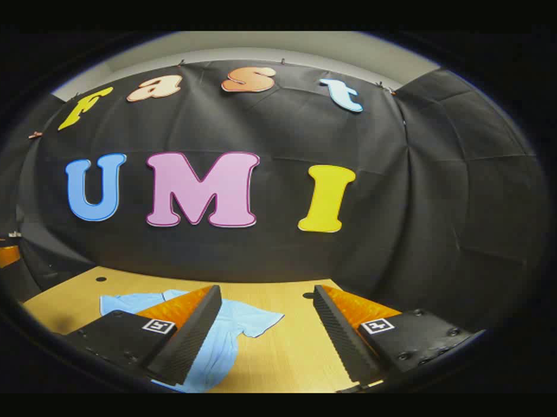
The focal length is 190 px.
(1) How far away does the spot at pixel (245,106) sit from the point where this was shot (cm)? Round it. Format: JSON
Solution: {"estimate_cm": 68}
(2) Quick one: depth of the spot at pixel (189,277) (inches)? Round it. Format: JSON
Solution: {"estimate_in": 27}
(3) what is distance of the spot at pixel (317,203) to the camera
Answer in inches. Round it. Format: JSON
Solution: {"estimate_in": 31}
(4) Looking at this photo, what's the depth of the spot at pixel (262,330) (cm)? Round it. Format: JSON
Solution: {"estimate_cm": 43}
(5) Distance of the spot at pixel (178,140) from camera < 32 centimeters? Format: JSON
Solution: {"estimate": false}
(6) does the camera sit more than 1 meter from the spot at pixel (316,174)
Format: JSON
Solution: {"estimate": false}
